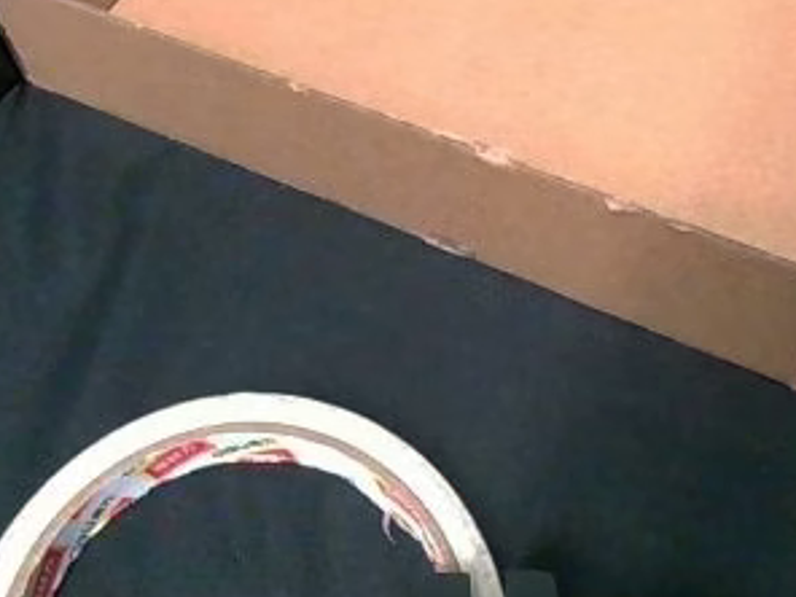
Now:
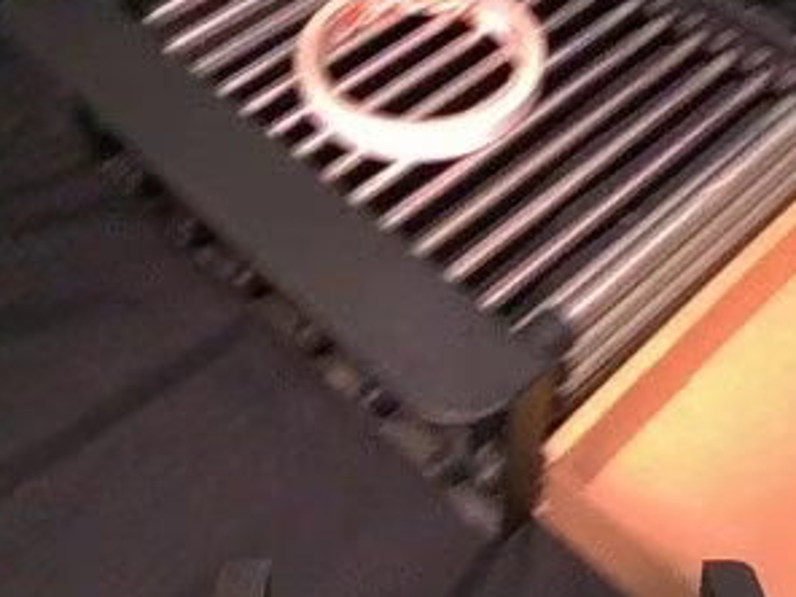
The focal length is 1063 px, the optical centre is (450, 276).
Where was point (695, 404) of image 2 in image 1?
out of view
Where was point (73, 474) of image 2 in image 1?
out of view
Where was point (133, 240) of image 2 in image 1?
out of view
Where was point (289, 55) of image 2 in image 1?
out of view
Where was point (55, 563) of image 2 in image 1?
out of view
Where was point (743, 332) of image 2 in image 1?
out of view
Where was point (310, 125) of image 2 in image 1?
out of view
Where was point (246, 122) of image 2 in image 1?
out of view
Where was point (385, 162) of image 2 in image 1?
out of view
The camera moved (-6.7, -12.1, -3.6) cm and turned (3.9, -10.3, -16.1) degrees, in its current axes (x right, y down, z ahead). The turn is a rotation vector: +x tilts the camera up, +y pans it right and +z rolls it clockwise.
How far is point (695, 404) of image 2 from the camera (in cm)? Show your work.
Same point in image 1: out of view, so can't triangulate
Depth by eye ~ 33.5 cm
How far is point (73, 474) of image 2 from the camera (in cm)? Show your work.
Same point in image 1: out of view, so can't triangulate
Depth by eye ~ 32.7 cm
